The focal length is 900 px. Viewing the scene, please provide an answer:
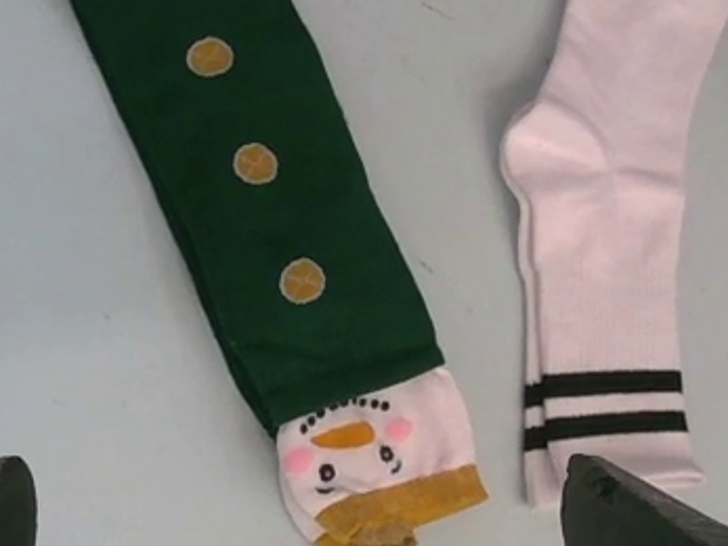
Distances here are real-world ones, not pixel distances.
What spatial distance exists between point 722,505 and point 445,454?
0.504ft

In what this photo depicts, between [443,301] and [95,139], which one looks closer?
[95,139]

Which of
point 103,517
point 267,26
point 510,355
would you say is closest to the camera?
point 103,517

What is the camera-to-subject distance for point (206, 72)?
34.6 centimetres

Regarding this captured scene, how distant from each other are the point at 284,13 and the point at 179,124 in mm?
65

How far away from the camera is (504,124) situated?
15.90 inches

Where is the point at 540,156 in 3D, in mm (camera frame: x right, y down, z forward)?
(73, -48, 394)

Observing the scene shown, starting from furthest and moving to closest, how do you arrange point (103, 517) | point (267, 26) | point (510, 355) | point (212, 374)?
point (510, 355) → point (267, 26) → point (212, 374) → point (103, 517)

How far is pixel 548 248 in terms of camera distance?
0.391 metres

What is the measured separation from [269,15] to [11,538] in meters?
0.271

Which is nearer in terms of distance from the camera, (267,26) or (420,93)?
(267,26)

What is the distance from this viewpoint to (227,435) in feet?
1.086

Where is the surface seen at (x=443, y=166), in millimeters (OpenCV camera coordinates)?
(32, -43, 388)

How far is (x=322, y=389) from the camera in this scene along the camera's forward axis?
328 mm

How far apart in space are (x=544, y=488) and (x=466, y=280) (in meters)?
0.092

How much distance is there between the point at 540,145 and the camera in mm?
394

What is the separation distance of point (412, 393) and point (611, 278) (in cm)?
11.7

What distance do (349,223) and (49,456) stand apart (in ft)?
0.460

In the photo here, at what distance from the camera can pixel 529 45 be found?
41.7cm

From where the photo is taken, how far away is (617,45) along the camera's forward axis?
429 millimetres

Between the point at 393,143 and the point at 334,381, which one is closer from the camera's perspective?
the point at 334,381

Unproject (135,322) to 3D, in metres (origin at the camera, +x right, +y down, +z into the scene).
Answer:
(-0.084, 0.018, 0.326)

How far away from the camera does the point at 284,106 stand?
35.4 centimetres
